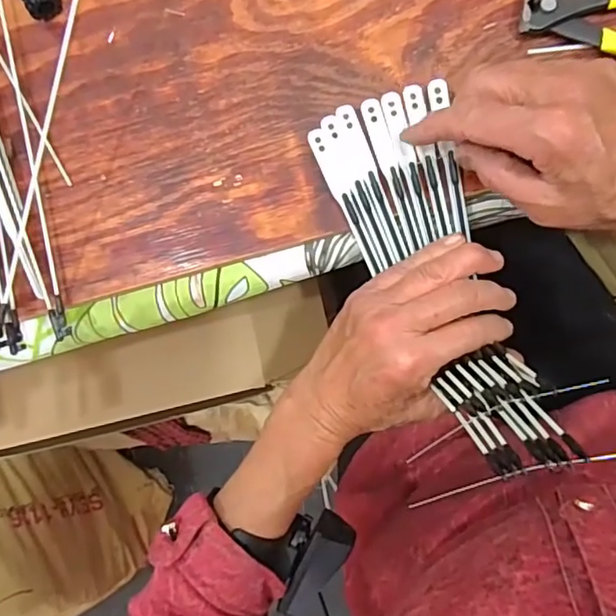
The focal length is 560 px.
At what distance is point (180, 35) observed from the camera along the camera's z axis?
0.377 meters

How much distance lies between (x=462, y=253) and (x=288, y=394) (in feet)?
0.472

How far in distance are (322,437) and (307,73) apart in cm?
23.9

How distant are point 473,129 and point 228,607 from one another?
1.032 feet

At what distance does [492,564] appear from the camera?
267 millimetres

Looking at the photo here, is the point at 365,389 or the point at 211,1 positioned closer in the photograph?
the point at 365,389

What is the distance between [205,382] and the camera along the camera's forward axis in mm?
509

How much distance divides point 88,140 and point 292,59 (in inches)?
6.02

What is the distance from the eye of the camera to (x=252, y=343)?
0.508m

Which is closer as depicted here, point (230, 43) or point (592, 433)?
point (230, 43)

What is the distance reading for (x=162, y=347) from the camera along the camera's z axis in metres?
0.509

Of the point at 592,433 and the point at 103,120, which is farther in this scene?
the point at 592,433

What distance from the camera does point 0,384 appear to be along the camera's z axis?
1.683ft

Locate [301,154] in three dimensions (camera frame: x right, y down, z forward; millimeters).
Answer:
(-4, -102, 364)

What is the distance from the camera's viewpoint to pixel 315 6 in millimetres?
365

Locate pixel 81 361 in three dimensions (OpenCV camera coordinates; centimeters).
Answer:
(-20.7, 4.7, 51.4)

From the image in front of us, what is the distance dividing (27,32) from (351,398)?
1.134 feet

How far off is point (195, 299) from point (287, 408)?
10.2 centimetres

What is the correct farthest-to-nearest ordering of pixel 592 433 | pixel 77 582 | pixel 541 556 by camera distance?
pixel 77 582, pixel 592 433, pixel 541 556

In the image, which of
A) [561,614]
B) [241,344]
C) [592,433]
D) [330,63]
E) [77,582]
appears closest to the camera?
[561,614]

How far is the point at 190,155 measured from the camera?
1.230 ft

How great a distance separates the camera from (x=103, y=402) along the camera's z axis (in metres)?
0.510

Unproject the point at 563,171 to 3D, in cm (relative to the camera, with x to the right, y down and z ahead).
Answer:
(13.0, -7.0, 27.9)
